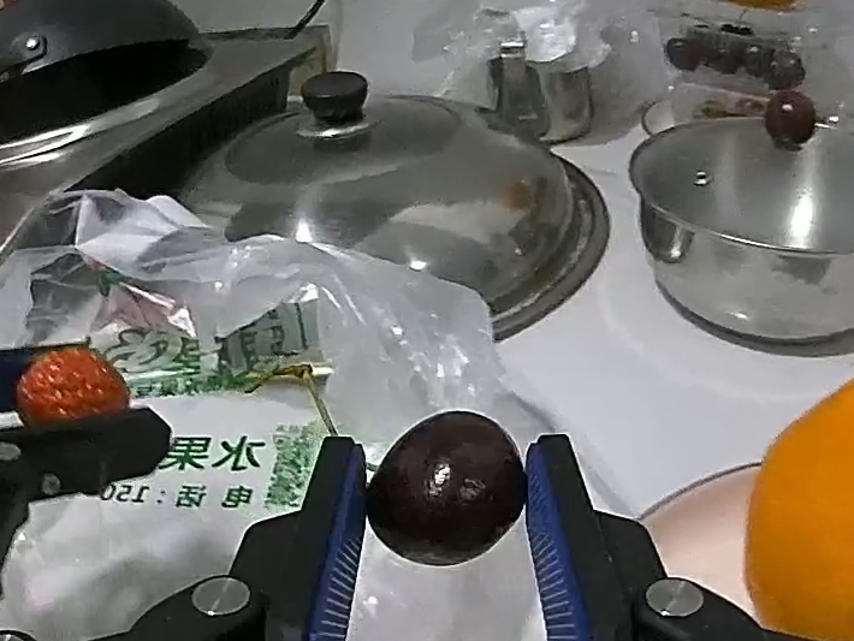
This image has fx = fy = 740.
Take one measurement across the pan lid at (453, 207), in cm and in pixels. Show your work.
True span: about 24.3 cm
Endpoints: (240, 135), (598, 257)
Apparent span = sqrt((598 - 240)^2 + (257 - 135)^2) = 378 px
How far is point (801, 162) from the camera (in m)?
0.370
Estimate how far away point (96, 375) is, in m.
0.179
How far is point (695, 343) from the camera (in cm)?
35.3
